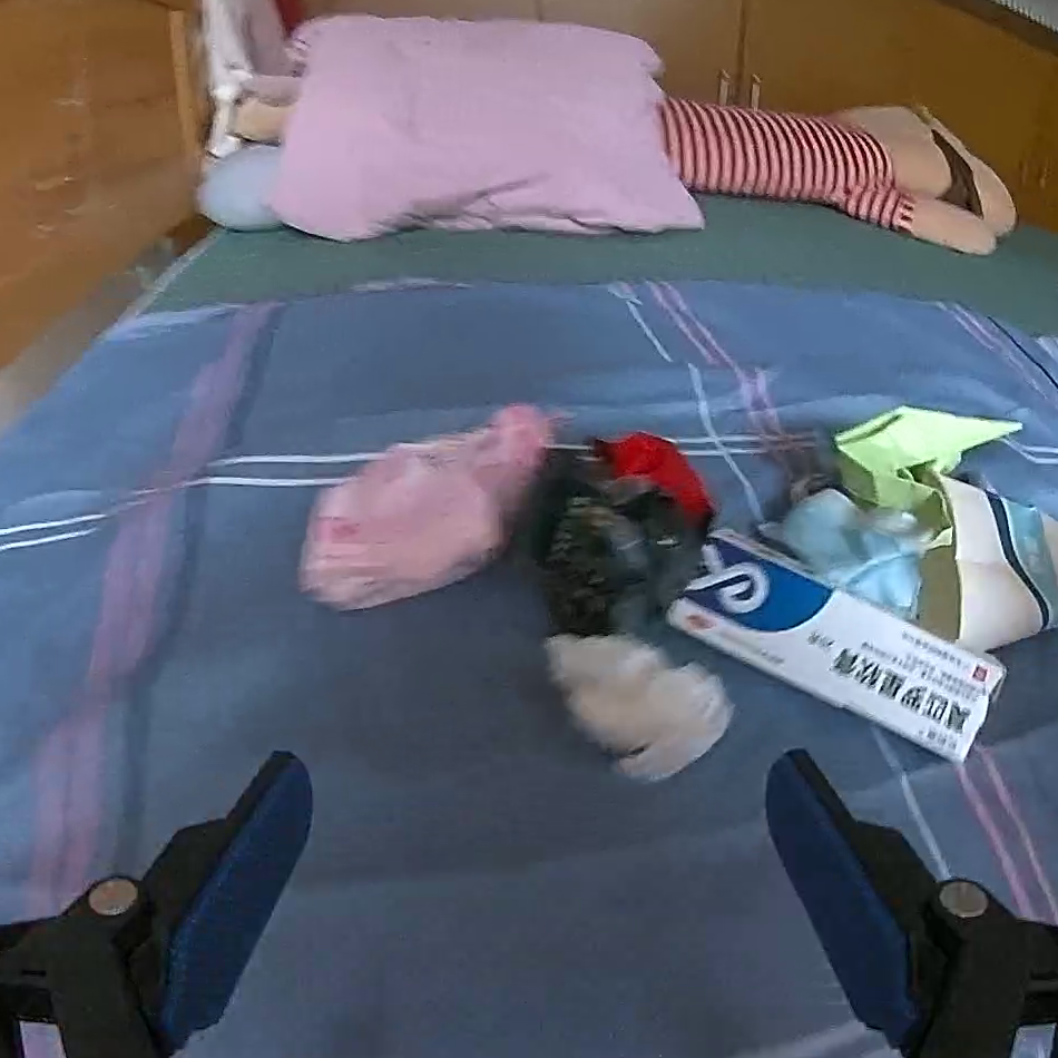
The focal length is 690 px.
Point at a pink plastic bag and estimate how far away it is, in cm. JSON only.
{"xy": [420, 522], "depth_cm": 27.6}
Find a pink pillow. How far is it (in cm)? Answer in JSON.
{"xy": [476, 133], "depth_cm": 65.0}
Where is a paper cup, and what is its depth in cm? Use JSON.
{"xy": [999, 578], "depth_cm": 25.3}
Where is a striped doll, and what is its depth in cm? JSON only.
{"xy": [799, 160], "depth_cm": 81.7}
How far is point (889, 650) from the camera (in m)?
0.239
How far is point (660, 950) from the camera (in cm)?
18.5
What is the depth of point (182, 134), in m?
0.659
